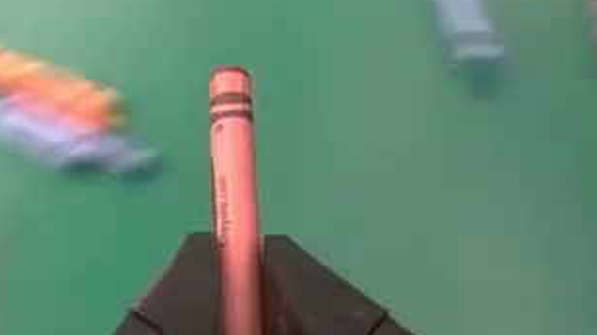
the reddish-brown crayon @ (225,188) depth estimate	103 millimeters.
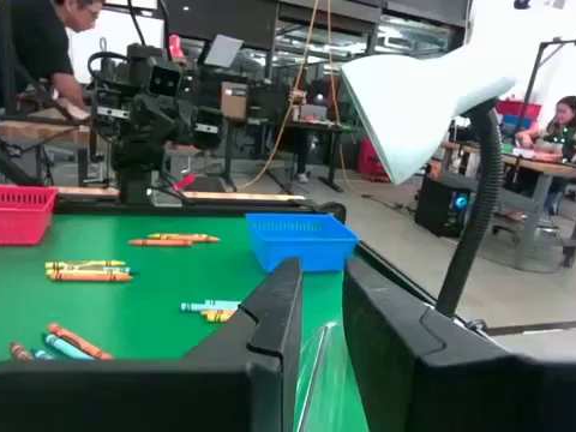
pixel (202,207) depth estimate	758 millimeters.
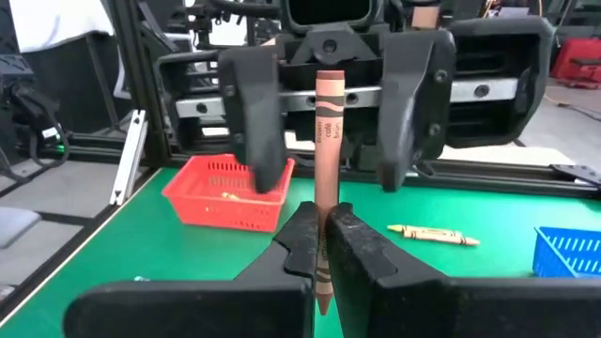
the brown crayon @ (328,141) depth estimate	97 millimeters.
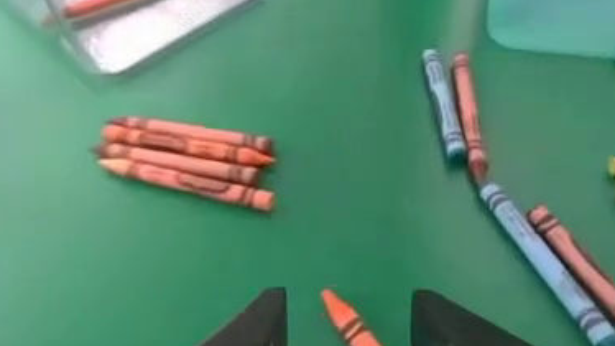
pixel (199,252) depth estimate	228 millimeters.
